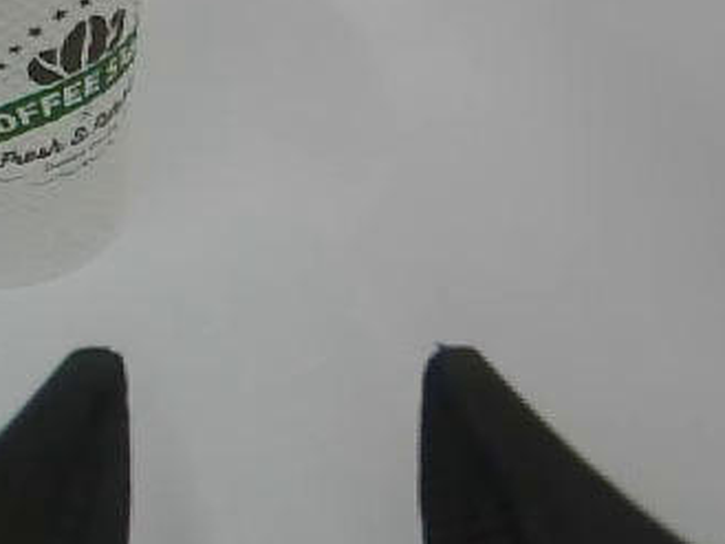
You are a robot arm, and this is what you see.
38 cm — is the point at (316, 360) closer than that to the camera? yes
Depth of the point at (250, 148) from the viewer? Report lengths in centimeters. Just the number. 30.1
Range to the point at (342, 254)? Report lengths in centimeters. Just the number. 27.7
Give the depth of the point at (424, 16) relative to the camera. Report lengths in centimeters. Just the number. 34.6
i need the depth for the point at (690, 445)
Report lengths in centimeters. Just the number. 25.0
